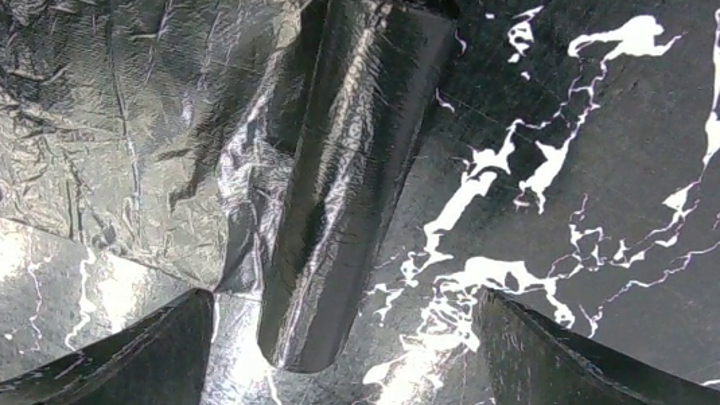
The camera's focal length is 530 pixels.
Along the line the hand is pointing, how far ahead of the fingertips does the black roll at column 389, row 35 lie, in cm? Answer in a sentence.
The approach depth from the fingertips to the black roll at column 389, row 35 is about 2 cm.
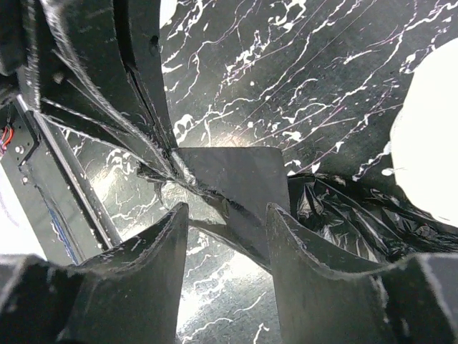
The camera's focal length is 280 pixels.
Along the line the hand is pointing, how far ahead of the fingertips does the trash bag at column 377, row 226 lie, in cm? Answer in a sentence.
The approach depth from the fingertips to the trash bag at column 377, row 226 is about 6 cm.
